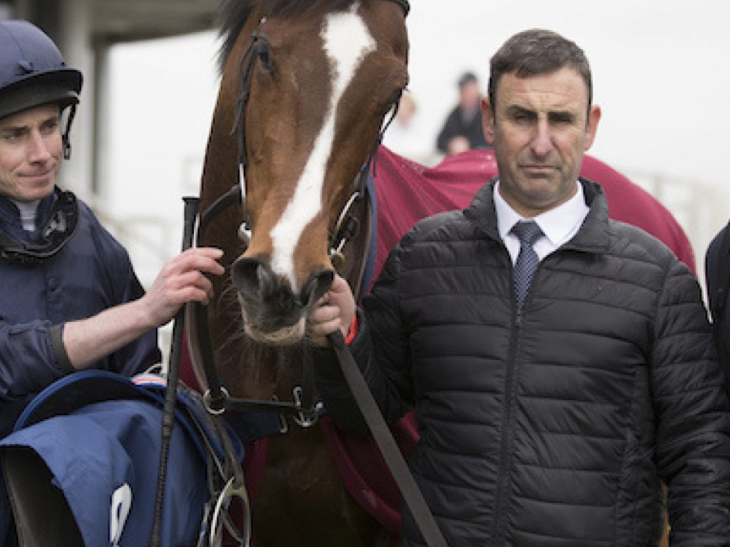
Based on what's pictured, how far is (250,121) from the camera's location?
2829 millimetres

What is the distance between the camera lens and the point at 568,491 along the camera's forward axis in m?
2.71

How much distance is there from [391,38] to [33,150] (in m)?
0.75

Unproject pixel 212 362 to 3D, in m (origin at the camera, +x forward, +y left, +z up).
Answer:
(3.07, 0.31, -0.18)

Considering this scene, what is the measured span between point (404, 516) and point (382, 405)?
0.72 ft

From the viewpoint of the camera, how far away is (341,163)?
2.76 m

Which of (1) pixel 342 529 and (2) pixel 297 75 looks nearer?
(2) pixel 297 75

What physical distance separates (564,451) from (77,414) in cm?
89

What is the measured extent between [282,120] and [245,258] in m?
0.33

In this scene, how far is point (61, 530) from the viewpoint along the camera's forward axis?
109 inches

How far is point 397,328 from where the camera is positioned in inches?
117

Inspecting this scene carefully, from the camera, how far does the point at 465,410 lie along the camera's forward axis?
2800 millimetres

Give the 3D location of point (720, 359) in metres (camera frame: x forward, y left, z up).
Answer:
(2.93, -0.67, -0.16)

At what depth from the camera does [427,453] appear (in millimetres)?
2901

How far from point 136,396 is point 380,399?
1.58 feet

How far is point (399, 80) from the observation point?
2869 millimetres

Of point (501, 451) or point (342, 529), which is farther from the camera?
point (342, 529)

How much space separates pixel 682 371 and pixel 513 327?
308 mm

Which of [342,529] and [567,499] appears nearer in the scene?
[567,499]

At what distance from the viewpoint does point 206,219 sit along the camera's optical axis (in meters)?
3.04

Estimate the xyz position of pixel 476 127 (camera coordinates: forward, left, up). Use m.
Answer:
(13.51, -0.99, 1.30)
